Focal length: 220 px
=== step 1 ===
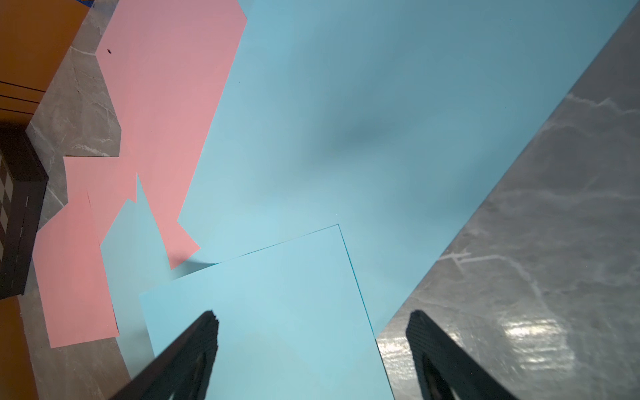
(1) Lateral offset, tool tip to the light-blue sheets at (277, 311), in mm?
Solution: left 32
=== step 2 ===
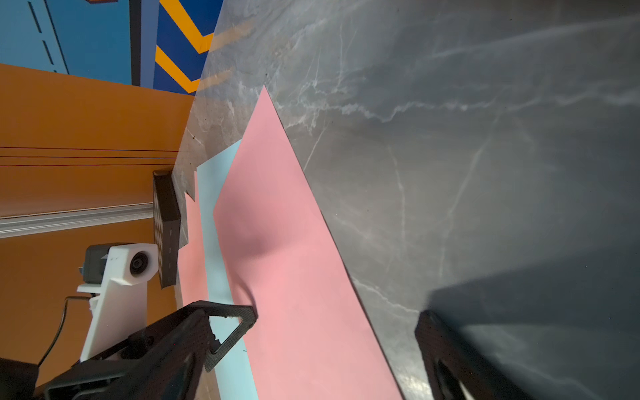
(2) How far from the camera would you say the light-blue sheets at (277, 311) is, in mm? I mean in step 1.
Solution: 194
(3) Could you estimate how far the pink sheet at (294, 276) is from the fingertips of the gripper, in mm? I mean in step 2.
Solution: 84
